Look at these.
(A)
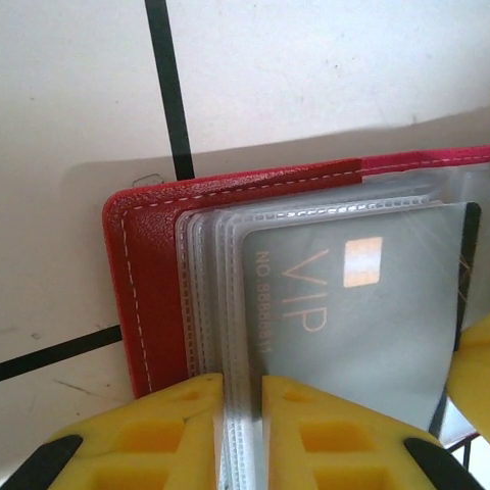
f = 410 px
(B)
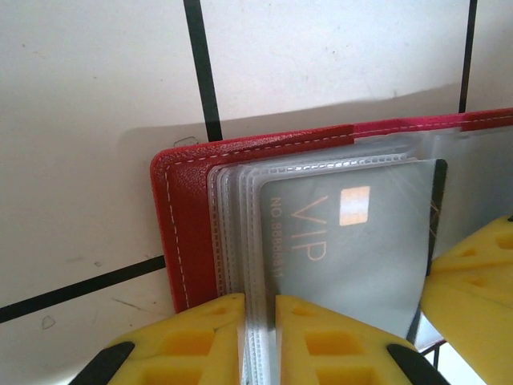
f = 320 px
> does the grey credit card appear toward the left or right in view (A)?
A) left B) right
B)
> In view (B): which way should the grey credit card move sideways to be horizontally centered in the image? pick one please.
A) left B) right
A)
